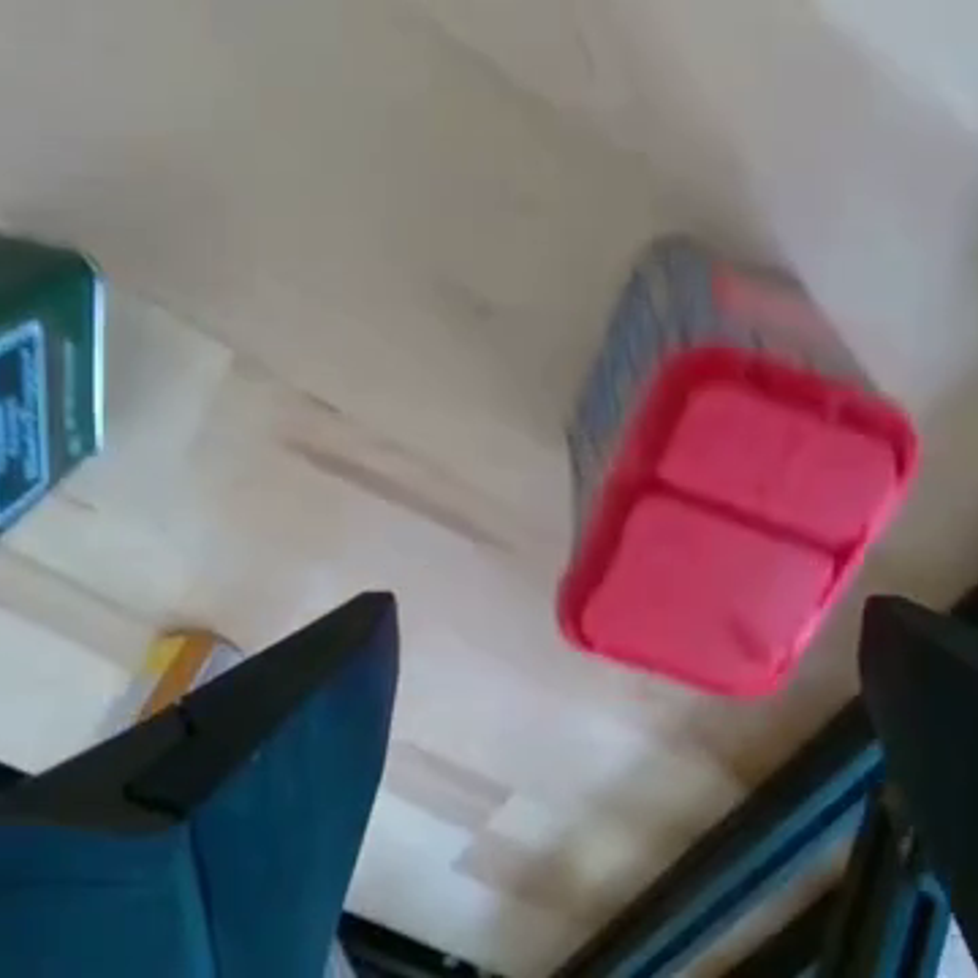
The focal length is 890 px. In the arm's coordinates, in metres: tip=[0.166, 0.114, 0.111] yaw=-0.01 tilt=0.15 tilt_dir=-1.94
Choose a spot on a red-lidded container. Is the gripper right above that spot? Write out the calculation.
Red-lidded container: pixel (737, 533)
Where the gripper would land: (635, 460)
Error right in the image ≈ 0.018 m
Error up in the image ≈ -0.013 m
Image right, in the arm's axes = (cos(yaw), sin(yaw)) = (cos(-0.01), sin(-0.01)) = (1.000, -0.010)
Image up, in the arm's axes = (-sin(yaw), cos(yaw)) = (0.010, 1.000)
Move = error right × image right + error up × image up = 0.018 × (1.000, -0.010) + (-0.013) × (0.010, 1.000) = (0.018, -0.013) m
New position = tip + move = (0.166, 0.114) + (0.018, -0.013) = (0.184, 0.101) m
Distance to move = √(0.018² + (-0.013)²) = 0.022 m
Lined up (within 0.02 m)? 0.022 ≥ 0.02, so no
